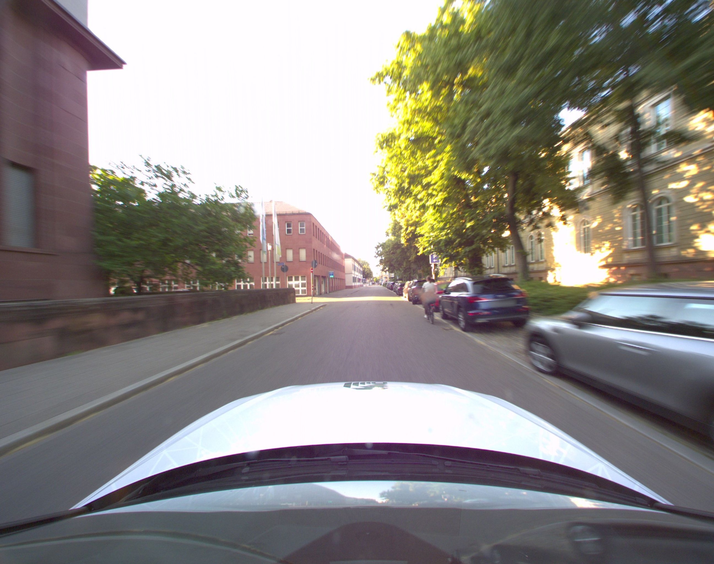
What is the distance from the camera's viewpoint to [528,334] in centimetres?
462

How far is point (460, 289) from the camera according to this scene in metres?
10.2

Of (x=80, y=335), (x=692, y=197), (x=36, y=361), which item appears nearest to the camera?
(x=36, y=361)

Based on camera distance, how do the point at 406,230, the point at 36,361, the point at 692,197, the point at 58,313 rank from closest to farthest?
the point at 36,361 → the point at 58,313 → the point at 692,197 → the point at 406,230

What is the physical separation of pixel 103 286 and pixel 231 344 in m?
6.00

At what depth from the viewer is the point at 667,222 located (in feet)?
57.8

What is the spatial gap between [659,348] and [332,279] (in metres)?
43.2

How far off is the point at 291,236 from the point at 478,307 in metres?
25.9

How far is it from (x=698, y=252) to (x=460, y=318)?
60.5 ft

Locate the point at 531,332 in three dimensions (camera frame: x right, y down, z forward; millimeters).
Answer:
(2871, 869, 4530)

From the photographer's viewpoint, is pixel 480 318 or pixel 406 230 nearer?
pixel 480 318

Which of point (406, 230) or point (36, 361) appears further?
point (406, 230)

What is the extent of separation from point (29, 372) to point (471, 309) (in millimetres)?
9428

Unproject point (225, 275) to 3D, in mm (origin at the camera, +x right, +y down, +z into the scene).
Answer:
(-5931, -193, 11579)

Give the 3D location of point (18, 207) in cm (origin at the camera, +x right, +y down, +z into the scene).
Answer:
(-960, -200, 746)

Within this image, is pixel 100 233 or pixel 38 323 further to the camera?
pixel 100 233

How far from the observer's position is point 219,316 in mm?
10904

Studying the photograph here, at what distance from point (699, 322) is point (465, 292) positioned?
5273mm

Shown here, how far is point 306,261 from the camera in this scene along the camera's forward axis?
30.0 meters

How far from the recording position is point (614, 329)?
3.09 metres

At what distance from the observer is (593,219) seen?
23.1 metres

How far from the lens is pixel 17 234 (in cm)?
741

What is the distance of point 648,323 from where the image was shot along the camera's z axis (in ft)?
9.12
